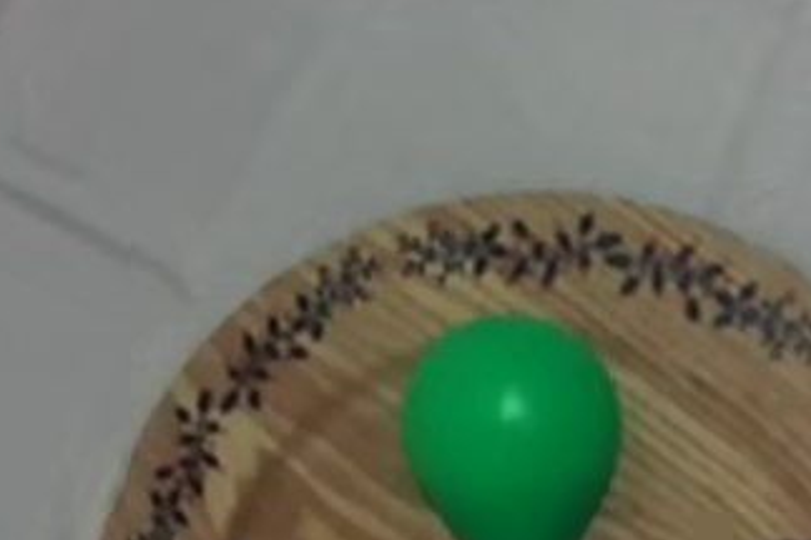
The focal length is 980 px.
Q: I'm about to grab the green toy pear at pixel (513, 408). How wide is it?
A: Roughly 66 mm.
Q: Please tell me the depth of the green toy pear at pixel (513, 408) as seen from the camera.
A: Roughly 289 mm.
